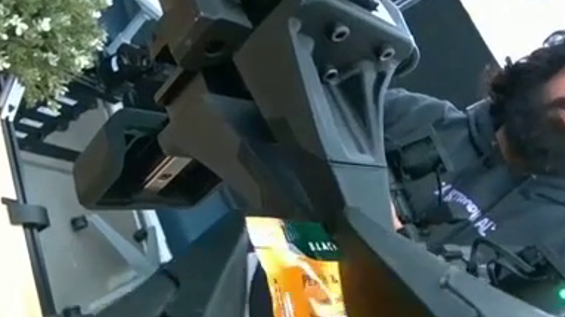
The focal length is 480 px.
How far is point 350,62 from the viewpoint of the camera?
16.0 cm

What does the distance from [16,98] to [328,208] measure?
25.46 inches

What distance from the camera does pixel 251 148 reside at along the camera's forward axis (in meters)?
0.143

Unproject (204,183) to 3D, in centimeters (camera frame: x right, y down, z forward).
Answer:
(-3.7, 1.2, 22.2)

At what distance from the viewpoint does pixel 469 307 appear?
0.212 ft

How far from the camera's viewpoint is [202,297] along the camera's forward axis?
2.58 inches

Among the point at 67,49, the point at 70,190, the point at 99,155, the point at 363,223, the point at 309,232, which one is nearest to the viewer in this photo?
the point at 363,223

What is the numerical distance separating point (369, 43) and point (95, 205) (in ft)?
0.406

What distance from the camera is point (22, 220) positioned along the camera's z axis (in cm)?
57.3

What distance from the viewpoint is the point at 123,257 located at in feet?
6.638

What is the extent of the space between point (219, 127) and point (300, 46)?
0.036 meters

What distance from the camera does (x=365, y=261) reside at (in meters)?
0.086

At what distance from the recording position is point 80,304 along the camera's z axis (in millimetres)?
1710

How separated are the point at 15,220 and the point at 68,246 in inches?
53.60

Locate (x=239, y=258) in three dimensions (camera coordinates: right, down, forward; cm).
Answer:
(-0.8, 1.7, 8.2)

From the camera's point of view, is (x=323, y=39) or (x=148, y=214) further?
(x=148, y=214)

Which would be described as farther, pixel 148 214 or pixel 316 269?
pixel 148 214

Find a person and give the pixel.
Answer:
(545, 174)
